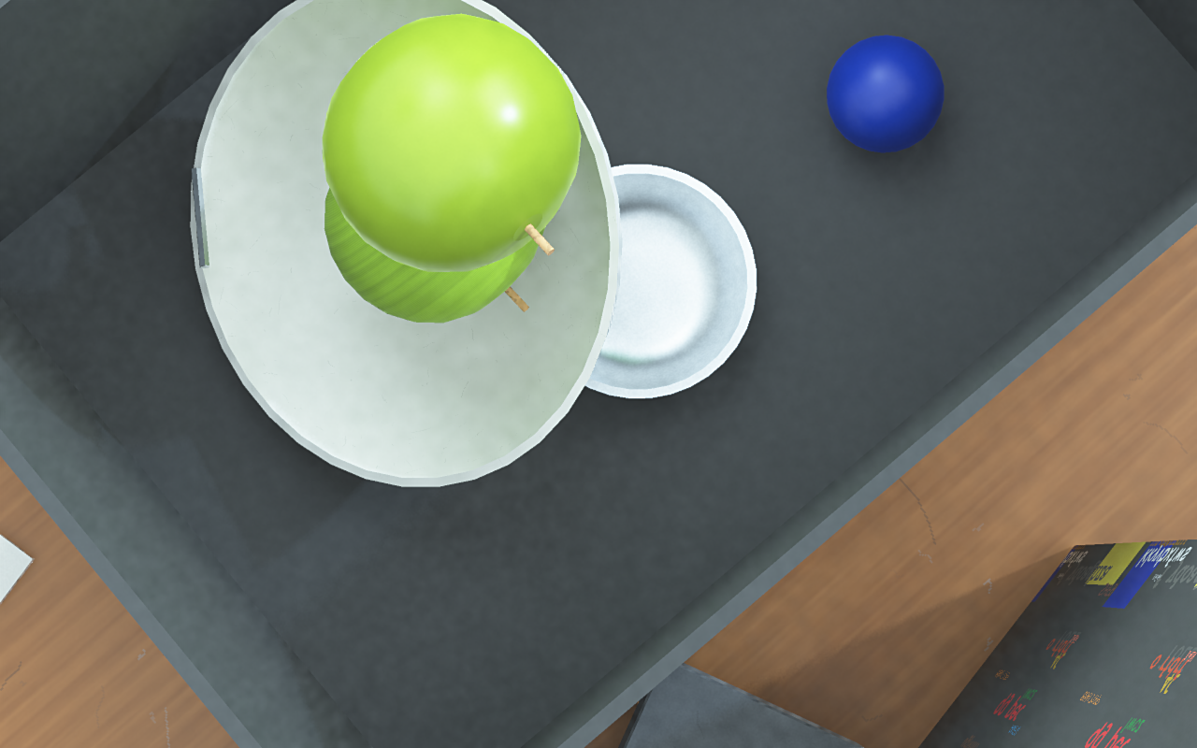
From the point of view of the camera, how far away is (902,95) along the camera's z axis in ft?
2.335

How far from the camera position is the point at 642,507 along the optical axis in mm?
738

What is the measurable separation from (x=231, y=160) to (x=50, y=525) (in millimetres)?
142

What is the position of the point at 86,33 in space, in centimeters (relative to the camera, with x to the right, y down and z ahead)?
(-15.4, -10.2, 64.3)

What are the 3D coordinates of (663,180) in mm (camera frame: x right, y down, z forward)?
(22, -66, 731)

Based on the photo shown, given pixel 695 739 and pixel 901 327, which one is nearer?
pixel 695 739

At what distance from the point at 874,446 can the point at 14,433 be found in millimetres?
295

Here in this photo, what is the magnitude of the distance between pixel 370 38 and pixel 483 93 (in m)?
0.138

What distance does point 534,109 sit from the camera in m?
0.587

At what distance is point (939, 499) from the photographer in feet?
2.432

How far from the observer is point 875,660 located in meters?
0.736

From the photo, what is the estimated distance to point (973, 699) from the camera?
0.705m

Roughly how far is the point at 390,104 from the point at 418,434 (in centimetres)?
16.6

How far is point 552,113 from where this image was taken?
0.592m

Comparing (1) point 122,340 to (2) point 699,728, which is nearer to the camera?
(2) point 699,728

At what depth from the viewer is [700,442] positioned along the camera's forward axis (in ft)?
2.429
